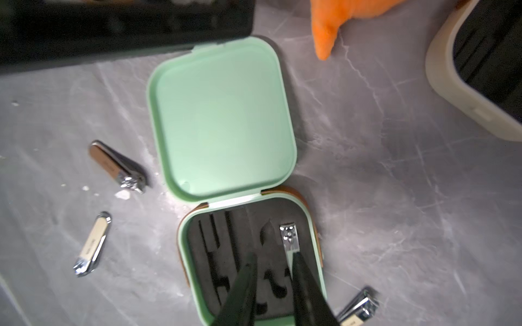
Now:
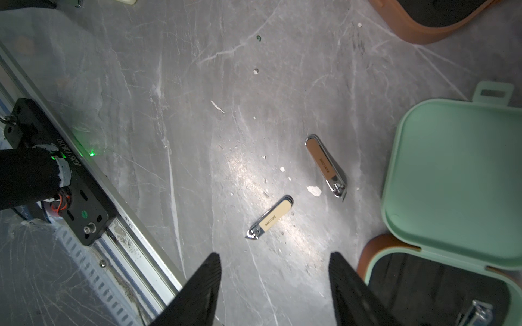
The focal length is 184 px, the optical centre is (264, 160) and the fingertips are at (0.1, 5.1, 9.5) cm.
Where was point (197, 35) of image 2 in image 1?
out of view
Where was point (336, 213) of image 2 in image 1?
[152, 206]
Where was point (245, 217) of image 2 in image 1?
[76, 255]
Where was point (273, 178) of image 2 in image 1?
[82, 201]
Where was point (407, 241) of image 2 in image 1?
[199, 202]
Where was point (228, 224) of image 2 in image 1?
[64, 272]
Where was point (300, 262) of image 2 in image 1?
[147, 272]
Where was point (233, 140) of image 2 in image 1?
[28, 182]
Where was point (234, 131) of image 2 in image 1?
[24, 172]
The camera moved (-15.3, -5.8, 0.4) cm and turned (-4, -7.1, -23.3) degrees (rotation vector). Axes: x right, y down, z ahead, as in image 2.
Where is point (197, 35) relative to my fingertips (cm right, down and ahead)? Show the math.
Match in image 1: out of view, so can't triangulate
Estimated depth ≈ 18.6 cm
Right of the camera ≈ -6.8 cm
Down from the camera ≈ -11.9 cm
From the fingertips = (right, down, depth) - fingertips = (-6.8, -11.9, 18.6) - (0.1, 5.1, 9.5) = (-6.9, -17.0, 9.1) cm
Would closing now pinch that exact spot? no
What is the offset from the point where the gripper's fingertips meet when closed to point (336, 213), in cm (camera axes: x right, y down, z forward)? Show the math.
Match in image 1: (152, 206)
Lens distortion: small
With the camera's turn undone = (152, 206) rotated by (4, 7.1, 23.3) degrees = (176, 150)
Shift in x = 176 - 336 = -160 px
Pixels from centre = 176 - 264 = -88 px
Depth = (focal length * move right - pixels from centre * move ahead) / shift = (184 * (-15.3) - (-88) * 0.4) / (-160) = (-2815.2 - (-35.2)) / (-160) = -2780 / (-160) = 17.4 cm
Right of the camera ≈ 6.9 cm
Down from the camera ≈ 4.7 cm
From the fingertips = (right, down, depth) - fingertips = (6.9, 4.7, 17.4) - (0.1, 5.1, 9.5) = (6.8, -0.4, 7.9) cm
Would closing now pinch that exact spot? no
